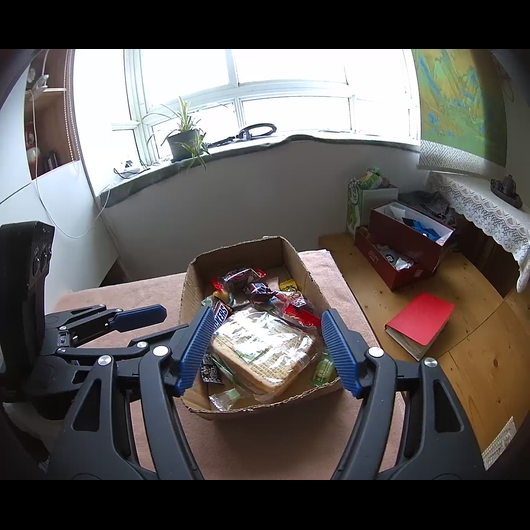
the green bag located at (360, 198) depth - 0.719 m.
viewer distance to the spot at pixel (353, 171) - 0.751 m.
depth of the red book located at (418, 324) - 0.428 m.
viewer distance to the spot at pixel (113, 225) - 0.736 m.
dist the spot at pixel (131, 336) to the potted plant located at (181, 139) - 0.704 m.
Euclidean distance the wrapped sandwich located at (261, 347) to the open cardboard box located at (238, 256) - 0.184 m.
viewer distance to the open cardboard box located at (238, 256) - 0.359 m.
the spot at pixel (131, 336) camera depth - 0.286 m.
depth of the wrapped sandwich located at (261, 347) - 0.212 m.
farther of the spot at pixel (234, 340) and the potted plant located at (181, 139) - The potted plant located at (181, 139).
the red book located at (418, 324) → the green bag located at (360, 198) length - 0.512 m.
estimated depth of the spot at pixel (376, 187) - 0.698 m.
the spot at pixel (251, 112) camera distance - 1.189 m.
